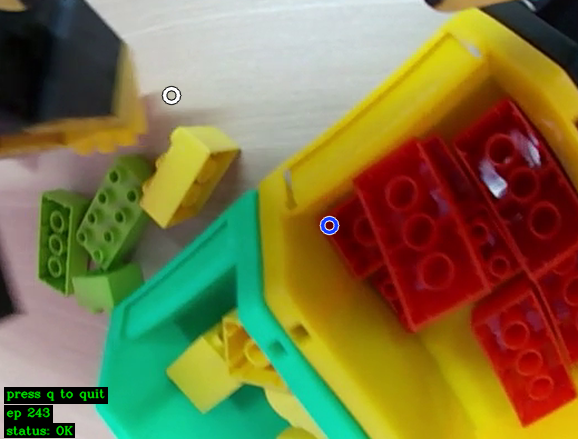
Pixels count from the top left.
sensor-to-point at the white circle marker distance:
0.25 m.
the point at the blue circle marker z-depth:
0.20 m.
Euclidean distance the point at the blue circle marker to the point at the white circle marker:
0.12 m.
